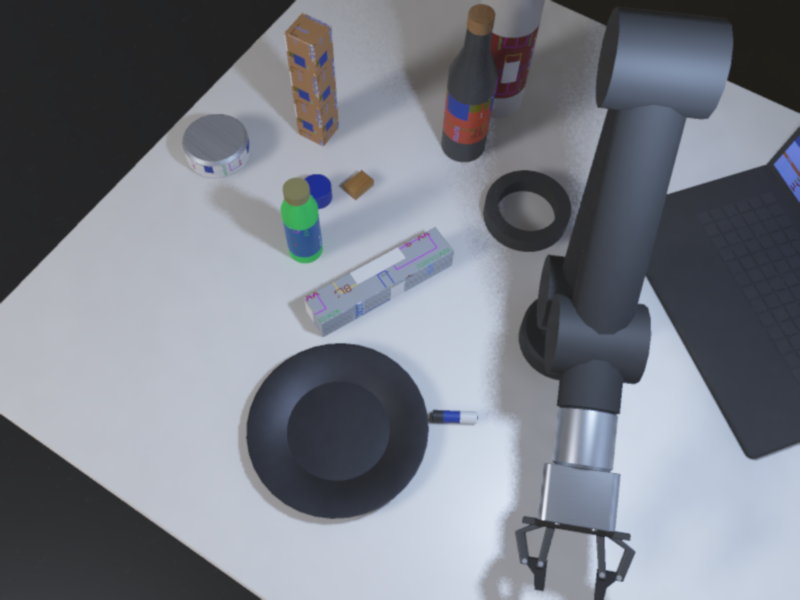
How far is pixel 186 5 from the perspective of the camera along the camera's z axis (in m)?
2.463

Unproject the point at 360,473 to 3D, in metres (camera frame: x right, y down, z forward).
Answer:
(-0.043, 0.190, 0.882)

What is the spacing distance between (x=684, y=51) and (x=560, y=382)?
0.324 meters

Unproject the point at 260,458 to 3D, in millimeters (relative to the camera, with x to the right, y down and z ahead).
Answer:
(-152, 173, 878)

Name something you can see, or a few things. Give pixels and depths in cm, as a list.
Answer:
- bottle [301,221]: 92.0 cm
- cylinder [320,189]: 102.4 cm

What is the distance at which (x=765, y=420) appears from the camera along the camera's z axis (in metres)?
0.911

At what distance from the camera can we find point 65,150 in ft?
7.244

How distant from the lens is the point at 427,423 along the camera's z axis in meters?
0.898

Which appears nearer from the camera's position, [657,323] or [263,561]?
[263,561]

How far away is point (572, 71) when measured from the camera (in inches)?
45.52

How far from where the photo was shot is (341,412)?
2.997 feet

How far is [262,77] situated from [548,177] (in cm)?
42.9

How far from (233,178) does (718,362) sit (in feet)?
2.124

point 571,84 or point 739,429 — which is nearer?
point 739,429

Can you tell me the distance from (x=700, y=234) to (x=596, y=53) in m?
0.329

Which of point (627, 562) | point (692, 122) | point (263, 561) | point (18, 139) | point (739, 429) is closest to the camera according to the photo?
point (627, 562)

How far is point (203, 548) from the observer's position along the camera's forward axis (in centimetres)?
84.7

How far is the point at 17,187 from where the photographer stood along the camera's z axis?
2150 millimetres
